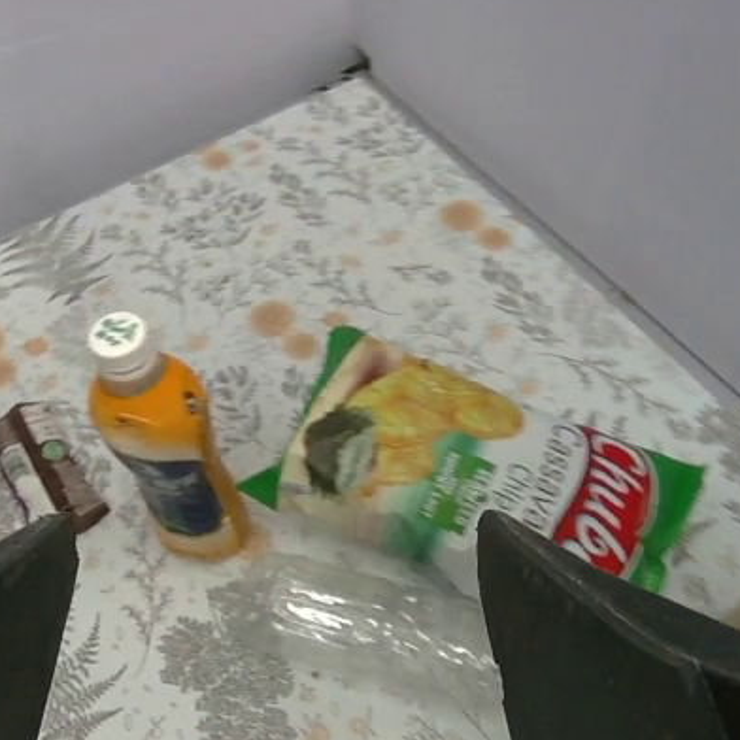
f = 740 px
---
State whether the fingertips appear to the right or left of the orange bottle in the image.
right

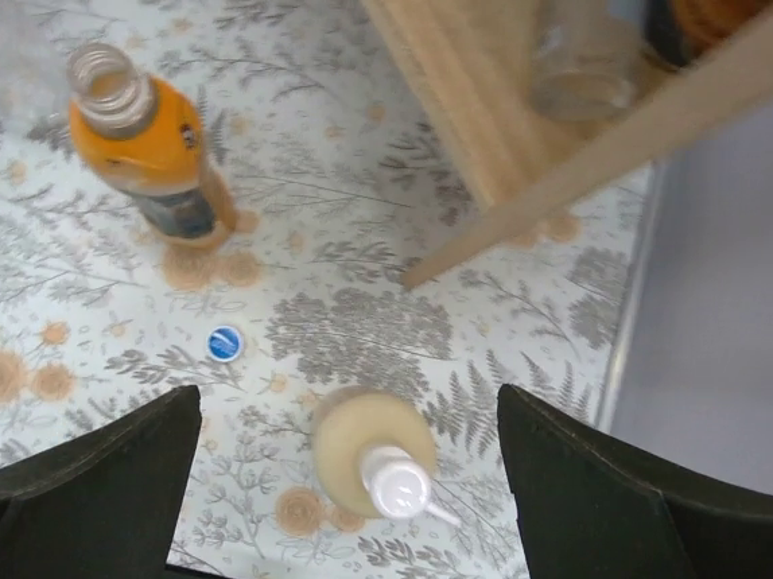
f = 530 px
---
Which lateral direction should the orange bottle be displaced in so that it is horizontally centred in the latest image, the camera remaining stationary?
right

